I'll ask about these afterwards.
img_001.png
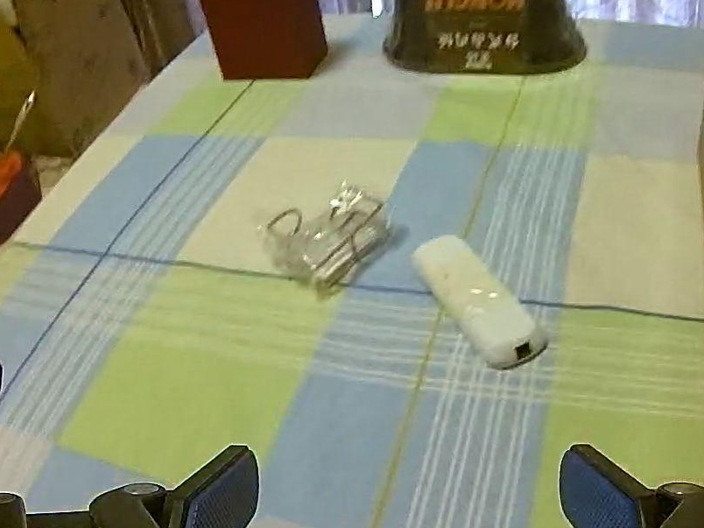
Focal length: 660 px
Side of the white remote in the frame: right.
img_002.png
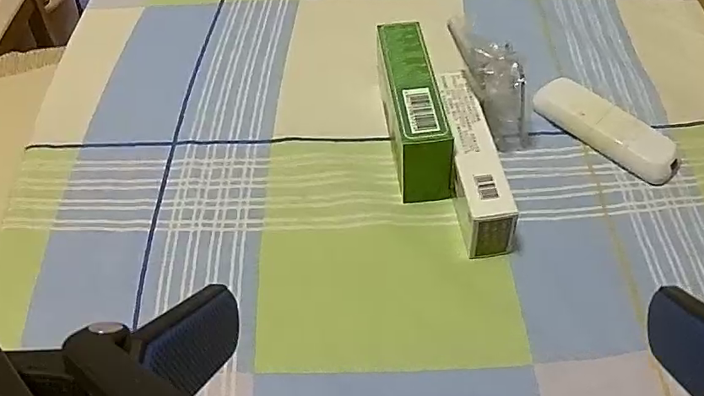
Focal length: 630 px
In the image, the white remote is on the right.
